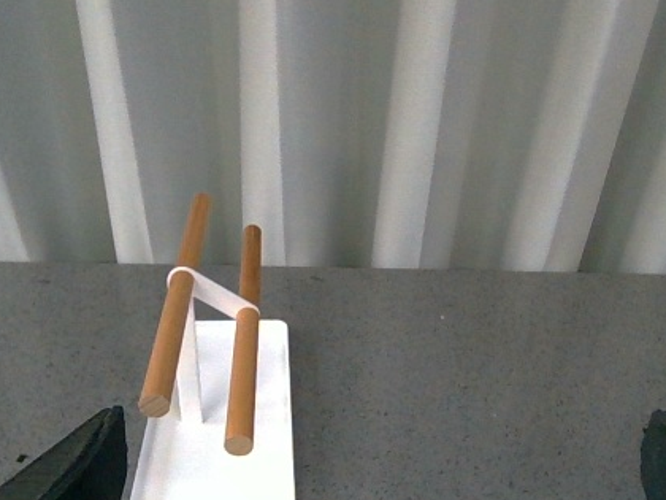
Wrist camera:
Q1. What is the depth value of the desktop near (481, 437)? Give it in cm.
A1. ~48.4cm.

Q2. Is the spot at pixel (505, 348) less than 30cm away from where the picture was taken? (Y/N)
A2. N.

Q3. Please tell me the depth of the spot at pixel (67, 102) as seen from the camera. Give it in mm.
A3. ~634mm.

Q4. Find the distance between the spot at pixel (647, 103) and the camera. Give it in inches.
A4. ~26.7in.

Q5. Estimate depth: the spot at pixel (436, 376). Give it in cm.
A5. ~54.8cm.

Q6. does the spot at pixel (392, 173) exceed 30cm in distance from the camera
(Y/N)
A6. Y.

